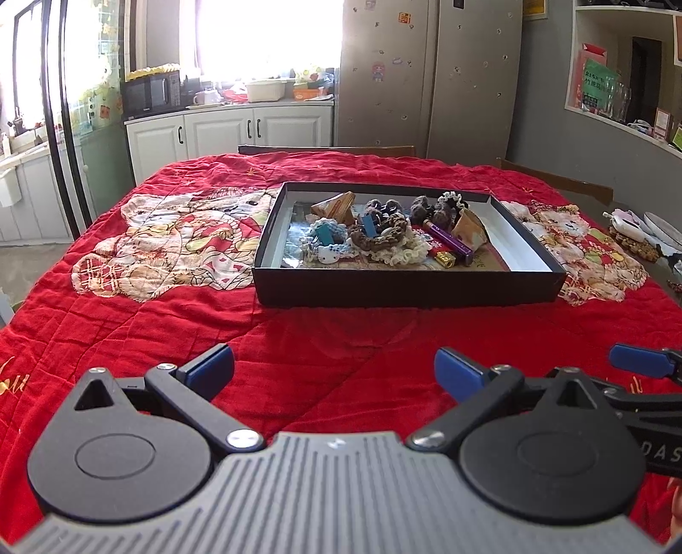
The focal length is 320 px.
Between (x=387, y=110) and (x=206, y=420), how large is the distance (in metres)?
1.534

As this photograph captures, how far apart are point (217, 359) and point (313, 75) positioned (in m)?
2.026

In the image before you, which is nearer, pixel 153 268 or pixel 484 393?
pixel 484 393

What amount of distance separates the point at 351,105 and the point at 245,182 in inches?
40.43

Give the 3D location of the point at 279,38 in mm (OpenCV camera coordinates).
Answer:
(-406, -1621, 1752)

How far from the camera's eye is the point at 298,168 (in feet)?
1.948

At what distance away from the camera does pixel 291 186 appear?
0.441 metres

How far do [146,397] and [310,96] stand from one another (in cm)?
199.5

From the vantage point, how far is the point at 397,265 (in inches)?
13.29

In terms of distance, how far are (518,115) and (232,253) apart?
170.7cm

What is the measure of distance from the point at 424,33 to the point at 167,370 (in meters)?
1.598

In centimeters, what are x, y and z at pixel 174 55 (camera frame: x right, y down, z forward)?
(-116.1, -153.8, 165.5)

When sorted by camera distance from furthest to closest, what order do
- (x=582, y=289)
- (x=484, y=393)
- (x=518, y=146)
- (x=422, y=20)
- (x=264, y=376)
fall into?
(x=518, y=146) > (x=422, y=20) > (x=582, y=289) > (x=264, y=376) > (x=484, y=393)

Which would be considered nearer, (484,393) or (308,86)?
(484,393)

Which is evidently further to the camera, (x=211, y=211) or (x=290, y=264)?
(x=211, y=211)

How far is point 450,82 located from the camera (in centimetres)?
126.3

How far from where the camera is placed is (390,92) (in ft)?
4.267

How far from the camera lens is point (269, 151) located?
0.759 m

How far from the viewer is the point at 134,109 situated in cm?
156.4

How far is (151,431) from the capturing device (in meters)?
0.056

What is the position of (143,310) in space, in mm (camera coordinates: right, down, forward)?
(-191, 39, 270)

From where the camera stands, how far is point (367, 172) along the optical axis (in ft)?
1.909

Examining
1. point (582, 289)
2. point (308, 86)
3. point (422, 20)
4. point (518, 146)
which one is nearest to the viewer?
point (582, 289)
